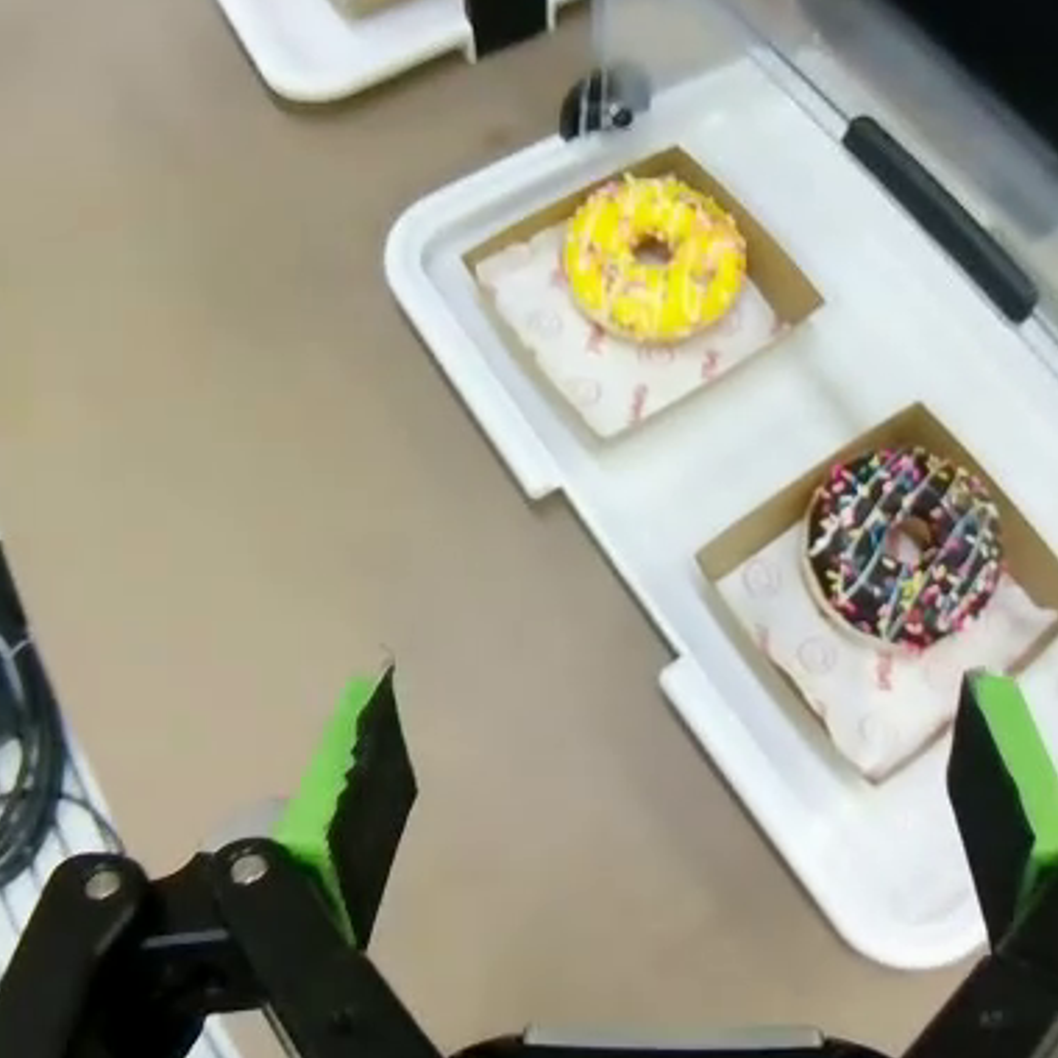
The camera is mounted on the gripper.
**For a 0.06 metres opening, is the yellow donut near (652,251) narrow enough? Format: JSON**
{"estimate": false}

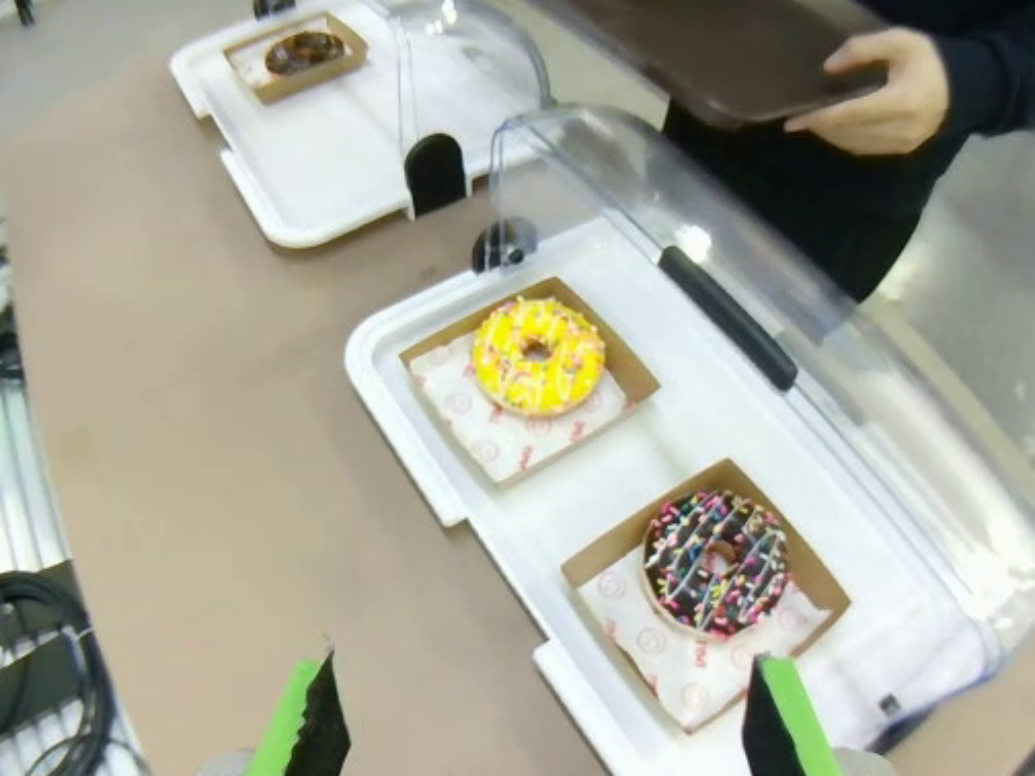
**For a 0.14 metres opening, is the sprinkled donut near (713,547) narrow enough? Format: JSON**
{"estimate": true}

